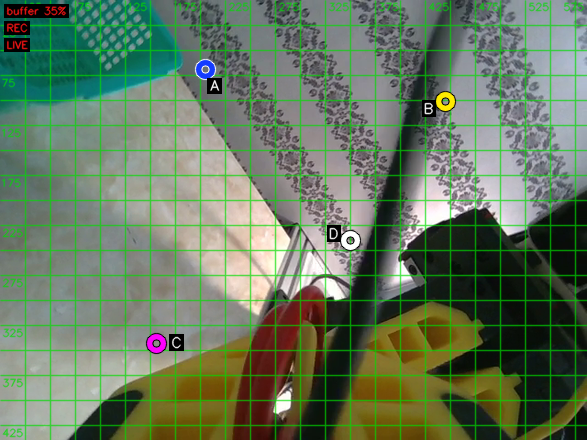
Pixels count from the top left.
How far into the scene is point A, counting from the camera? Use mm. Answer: Roughly 696 millimetres.
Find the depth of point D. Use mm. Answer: 813 millimetres, roughly.
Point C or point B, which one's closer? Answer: Point C is nearer.
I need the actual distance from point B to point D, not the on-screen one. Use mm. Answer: Around 341 millimetres.
